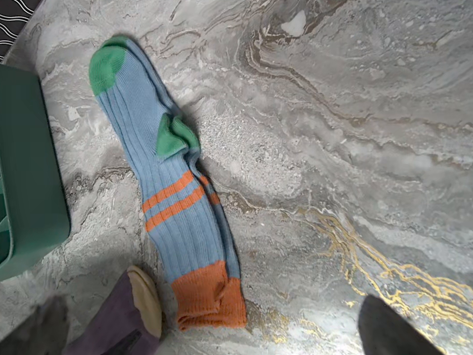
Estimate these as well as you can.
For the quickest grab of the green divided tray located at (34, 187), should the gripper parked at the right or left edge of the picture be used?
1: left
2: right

1: left

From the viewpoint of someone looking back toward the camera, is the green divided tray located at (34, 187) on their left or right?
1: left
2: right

2: right

